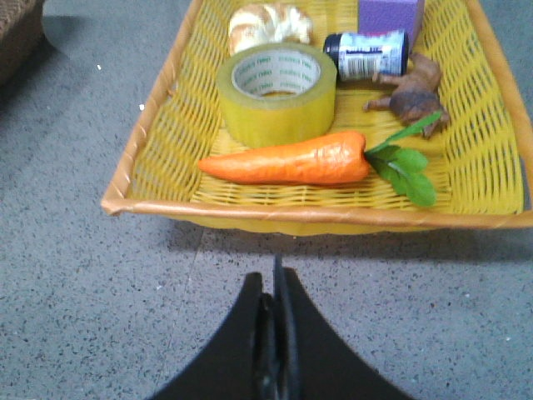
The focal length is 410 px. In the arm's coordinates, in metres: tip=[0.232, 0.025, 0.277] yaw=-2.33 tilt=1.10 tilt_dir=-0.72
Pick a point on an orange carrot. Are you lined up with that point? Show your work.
Orange carrot: pixel (330, 158)
Spot straight below the gripper: below the image
Error right in the image ≈ 0.038 m
Error up in the image ≈ 0.178 m
Image right, in the arm's axes = (cos(yaw), sin(yaw)) = (cos(-2.33), sin(-2.33)) = (-0.688, -0.725)
Image up, in the arm's axes = (-sin(yaw), cos(yaw)) = (0.725, -0.688)
Move = error right * image right + error up * image up = 0.038 * (-0.688, -0.725) + 0.178 * (0.725, -0.688) = (0.103, -0.150) m
Target = tip + move = (0.232, 0.025) + (0.103, -0.150) = (0.335, -0.125) m
Distance to move = sqrt(0.103^2 + (-0.150)^2) = 0.182 m
Lined up (within 0.02 m)? 0.182 >= 0.02, so no
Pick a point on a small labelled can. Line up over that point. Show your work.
Small labelled can: pixel (360, 56)
Spot straight below the gripper: below the image
Error right in the image ≈ 0.081 m
Error up in the image ≈ 0.310 m
Image right, in the arm's axes = (cos(yaw), sin(yaw)) = (cos(-2.33), sin(-2.33)) = (-0.688, -0.725)
Image up, in the arm's axes = (-sin(yaw), cos(yaw)) = (0.725, -0.688)
Move = error right * image right + error up * image up = 0.081 * (-0.688, -0.725) + 0.310 * (0.725, -0.688) = (0.169, -0.272) m
Target = tip + move = (0.232, 0.025) + (0.169, -0.272) = (0.401, -0.247) m
Distance to move = sqrt(0.169^2 + (-0.272)^2) = 0.320 m
Lined up before moving (within 0.02 m)? 0.320 >= 0.02, so no
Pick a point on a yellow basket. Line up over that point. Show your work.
Yellow basket: pixel (480, 170)
Spot straight below the gripper: below the image
Error right in the image ≈ 0.147 m
Error up in the image ≈ 0.163 m
Image right, in the arm's axes = (cos(yaw), sin(yaw)) = (cos(-2.33), sin(-2.33)) = (-0.688, -0.725)
Image up, in the arm's axes = (-sin(yaw), cos(yaw)) = (0.725, -0.688)
Move = error right * image right + error up * image up = 0.147 * (-0.688, -0.725) + 0.163 * (0.725, -0.688) = (0.017, -0.219) m
Target = tip + move = (0.232, 0.025) + (0.017, -0.219) = (0.249, -0.194) m
Distance to move = sqrt(0.017^2 + (-0.219)^2) = 0.220 m
Lined up before moving (within 0.02 m)? 0.220 >= 0.02, so no
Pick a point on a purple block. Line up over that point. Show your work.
Purple block: pixel (380, 16)
Spot straight below the gripper: below the image
Error right in the image ≈ 0.109 m
Error up in the image ≈ 0.364 m
Image right, in the arm's axes = (cos(yaw), sin(yaw)) = (cos(-2.33), sin(-2.33)) = (-0.688, -0.725)
Image up, in the arm's axes = (-sin(yaw), cos(yaw)) = (0.725, -0.688)
Move = error right * image right + error up * image up = 0.109 * (-0.688, -0.725) + 0.364 * (0.725, -0.688) = (0.189, -0.329) m
Target = tip + move = (0.232, 0.025) + (0.189, -0.329) = (0.421, -0.304) m
Distance to move = sqrt(0.189^2 + (-0.329)^2) = 0.379 m
Lined up before moving (within 0.02 m)? 0.379 >= 0.02, so no
